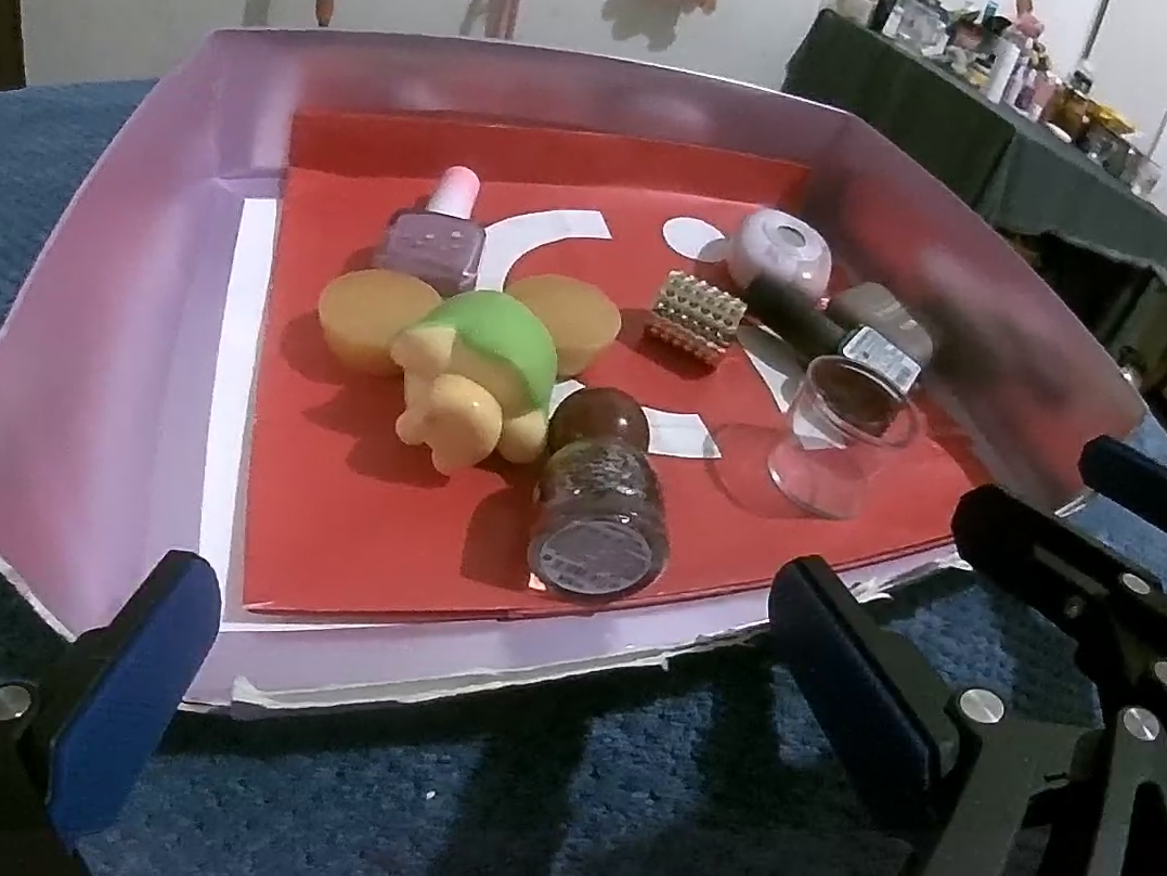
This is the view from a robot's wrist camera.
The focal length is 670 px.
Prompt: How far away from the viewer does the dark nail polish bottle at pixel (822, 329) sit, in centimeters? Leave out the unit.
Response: 22.3

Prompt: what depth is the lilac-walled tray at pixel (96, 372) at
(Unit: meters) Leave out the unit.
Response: 0.129

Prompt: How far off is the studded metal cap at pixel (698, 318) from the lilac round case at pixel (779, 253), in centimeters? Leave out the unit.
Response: 6.4

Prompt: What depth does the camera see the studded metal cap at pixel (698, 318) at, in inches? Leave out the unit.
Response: 8.6

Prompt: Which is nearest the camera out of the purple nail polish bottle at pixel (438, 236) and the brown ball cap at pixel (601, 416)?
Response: brown ball cap

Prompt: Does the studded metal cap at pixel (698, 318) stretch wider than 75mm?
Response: No.

